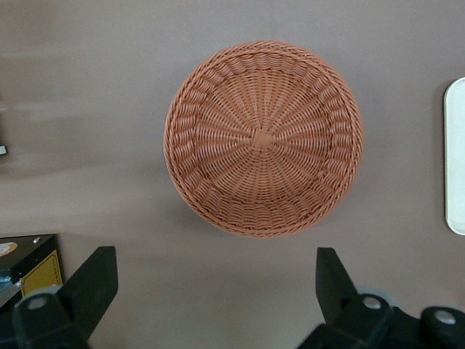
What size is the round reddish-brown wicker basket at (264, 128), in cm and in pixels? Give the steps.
True span ≈ 28.8 cm
Opposite edges: (164, 139), (362, 139)
Span in pixels = 362 − 164 = 198 px
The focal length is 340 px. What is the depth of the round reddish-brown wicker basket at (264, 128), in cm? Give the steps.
Distance from the camera = focal length × true span / span in pixels = 340 × 28.8 / 198 = 49.5 cm
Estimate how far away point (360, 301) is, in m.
0.105
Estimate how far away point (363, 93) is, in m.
0.541
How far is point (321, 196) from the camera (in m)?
0.528
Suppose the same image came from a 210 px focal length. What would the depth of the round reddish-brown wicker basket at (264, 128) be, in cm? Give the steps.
Distance from the camera = focal length × true span / span in pixels = 210 × 28.8 / 198 = 30.5 cm
